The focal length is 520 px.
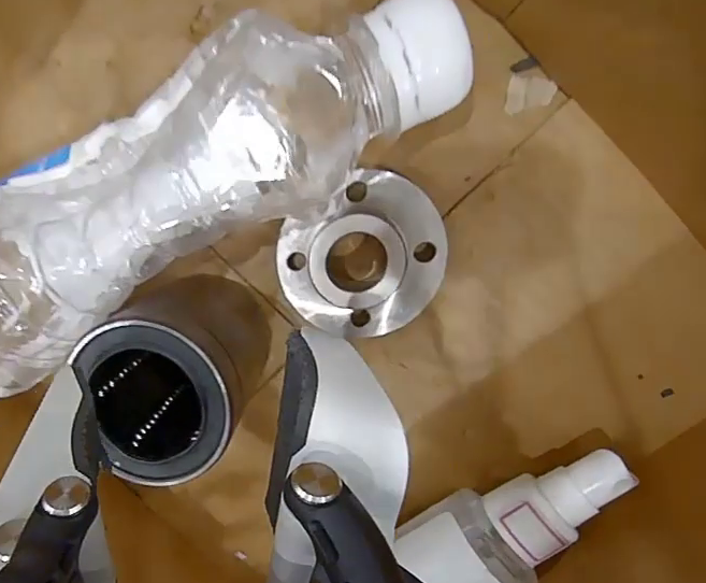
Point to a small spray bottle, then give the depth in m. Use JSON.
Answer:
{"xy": [520, 527], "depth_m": 0.187}

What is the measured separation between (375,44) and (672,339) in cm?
14.7

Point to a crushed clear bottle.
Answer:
(173,203)

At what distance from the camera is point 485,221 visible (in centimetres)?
19.9

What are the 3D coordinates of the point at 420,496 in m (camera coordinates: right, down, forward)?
(0.027, 0.087, 0.219)

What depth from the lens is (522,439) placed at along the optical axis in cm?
21.6

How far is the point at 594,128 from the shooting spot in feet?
0.63

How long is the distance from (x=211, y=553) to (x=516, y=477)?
0.14 meters

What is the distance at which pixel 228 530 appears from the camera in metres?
0.22

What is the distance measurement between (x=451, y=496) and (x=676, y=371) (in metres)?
0.09

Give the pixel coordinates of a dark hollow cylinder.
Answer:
[153, 409]

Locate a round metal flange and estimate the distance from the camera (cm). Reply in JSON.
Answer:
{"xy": [358, 255], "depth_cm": 20.0}

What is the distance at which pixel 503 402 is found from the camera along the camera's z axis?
0.698ft

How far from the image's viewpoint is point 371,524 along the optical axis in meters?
0.08

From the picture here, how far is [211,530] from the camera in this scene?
223mm

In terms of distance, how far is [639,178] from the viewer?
19.7 cm

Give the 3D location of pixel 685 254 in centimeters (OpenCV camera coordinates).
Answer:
(11.1, -1.1, 20.2)

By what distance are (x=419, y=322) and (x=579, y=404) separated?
69 millimetres
